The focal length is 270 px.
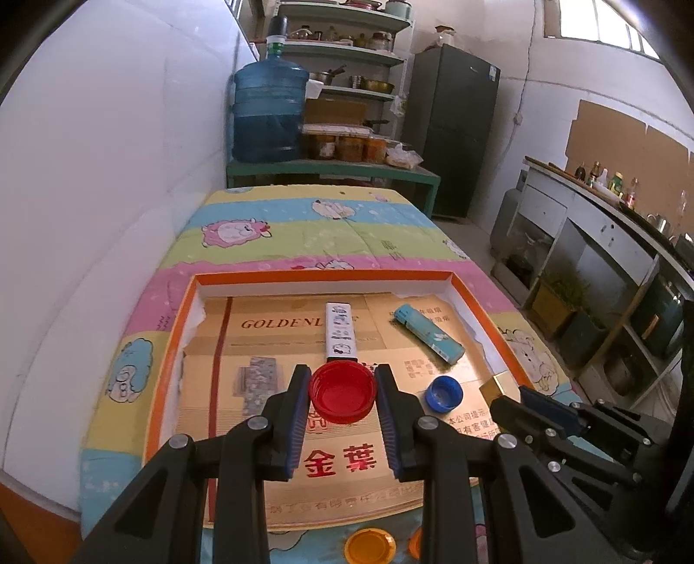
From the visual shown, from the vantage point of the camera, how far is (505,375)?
151mm

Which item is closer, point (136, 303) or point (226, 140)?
point (136, 303)

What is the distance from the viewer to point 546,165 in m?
0.880

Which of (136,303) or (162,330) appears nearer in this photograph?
(162,330)

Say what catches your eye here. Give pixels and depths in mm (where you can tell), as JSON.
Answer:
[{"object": "round red plastic bottle cap", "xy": [342, 391], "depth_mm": 119}, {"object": "orange plastic lid", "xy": [371, 548]}, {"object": "striped cartoon-print cloth", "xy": [303, 226], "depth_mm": 431}, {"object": "light-blue lighter", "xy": [429, 332], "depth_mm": 247}, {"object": "white slim printed lighter", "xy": [341, 332], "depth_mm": 233}, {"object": "small blue plastic bottle cap", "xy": [443, 392], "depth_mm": 203}]

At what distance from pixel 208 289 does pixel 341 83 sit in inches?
84.45

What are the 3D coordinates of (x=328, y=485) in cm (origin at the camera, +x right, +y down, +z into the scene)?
(-1.0, 12.0, 14.5)

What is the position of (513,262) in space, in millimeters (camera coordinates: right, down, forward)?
(1002, -237, 1329)

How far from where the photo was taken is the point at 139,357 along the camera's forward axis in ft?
0.636

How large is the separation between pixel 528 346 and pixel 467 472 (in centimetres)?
29.0

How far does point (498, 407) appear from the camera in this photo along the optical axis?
0.442 feet

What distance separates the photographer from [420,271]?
0.301 meters

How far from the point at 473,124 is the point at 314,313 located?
84.57 inches

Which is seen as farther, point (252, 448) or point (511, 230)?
point (511, 230)

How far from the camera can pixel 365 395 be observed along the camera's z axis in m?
0.116

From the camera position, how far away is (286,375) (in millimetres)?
203

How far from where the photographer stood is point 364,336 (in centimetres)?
24.8

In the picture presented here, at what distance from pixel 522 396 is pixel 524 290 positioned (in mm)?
1386
